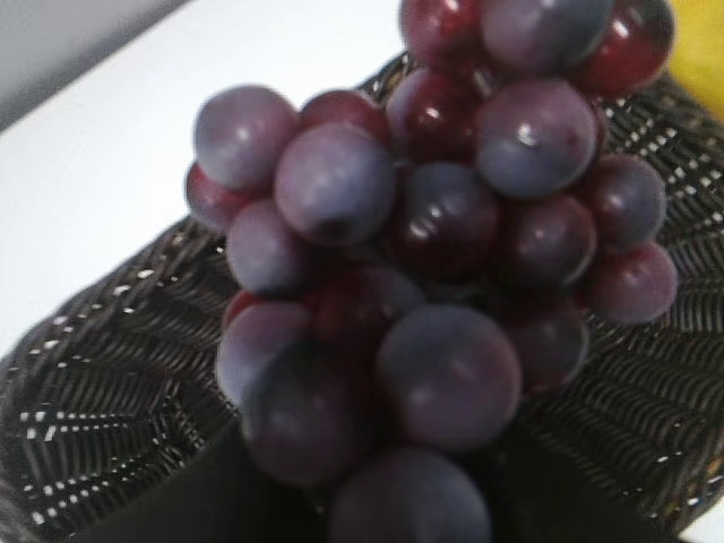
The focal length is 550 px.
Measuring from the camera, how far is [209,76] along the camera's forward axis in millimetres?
287

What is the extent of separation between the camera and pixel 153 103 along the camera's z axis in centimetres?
28.6

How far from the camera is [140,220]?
27.7cm

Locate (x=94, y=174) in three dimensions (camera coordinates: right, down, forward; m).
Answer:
(-0.136, -0.041, 0.281)

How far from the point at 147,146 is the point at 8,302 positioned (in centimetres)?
10.0

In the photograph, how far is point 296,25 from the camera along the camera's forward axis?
0.957 ft

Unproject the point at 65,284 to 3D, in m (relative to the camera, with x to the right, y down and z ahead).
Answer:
(-0.147, 0.014, 0.273)

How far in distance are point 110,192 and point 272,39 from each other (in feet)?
0.374

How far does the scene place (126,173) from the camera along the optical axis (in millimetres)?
281

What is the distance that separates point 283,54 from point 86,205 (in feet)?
0.410

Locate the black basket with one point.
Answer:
[103, 396]

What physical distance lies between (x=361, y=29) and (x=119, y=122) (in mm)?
133

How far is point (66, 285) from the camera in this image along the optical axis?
10.74 inches

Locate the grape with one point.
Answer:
[447, 368]

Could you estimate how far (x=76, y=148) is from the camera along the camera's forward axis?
28.3 centimetres

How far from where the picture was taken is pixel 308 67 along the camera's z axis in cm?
28.6
